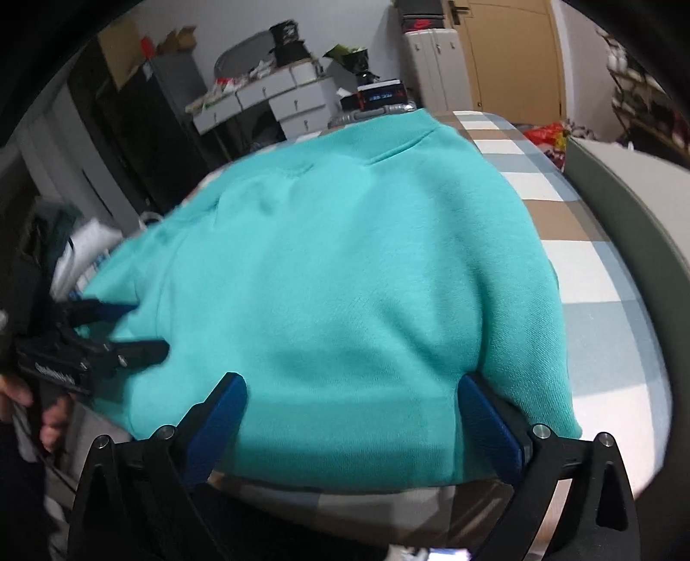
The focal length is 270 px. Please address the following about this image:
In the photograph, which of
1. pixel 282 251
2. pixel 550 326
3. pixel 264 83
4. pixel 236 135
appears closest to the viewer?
pixel 550 326

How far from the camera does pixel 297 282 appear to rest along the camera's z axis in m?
0.126

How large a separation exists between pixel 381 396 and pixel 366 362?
15 millimetres

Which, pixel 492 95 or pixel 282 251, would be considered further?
pixel 492 95

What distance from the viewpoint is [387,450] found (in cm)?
9.1

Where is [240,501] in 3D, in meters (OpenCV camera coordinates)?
(-0.065, 0.117, 0.113)

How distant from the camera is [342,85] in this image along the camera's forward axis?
1.324 m

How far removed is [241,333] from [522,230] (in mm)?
141

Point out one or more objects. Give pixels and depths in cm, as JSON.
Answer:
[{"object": "checked bedcover", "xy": [574, 232], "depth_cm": 17.2}]

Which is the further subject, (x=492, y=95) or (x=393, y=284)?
(x=492, y=95)

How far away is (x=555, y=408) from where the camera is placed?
0.219ft

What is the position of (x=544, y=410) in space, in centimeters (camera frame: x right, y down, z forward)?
(6.6, 3.8, 6.8)

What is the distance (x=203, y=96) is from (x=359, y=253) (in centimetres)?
207.8

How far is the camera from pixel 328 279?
12.1 cm

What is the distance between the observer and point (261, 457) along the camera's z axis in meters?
0.097

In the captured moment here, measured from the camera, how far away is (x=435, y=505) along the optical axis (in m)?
0.094

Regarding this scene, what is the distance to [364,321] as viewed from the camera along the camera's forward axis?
0.346 feet
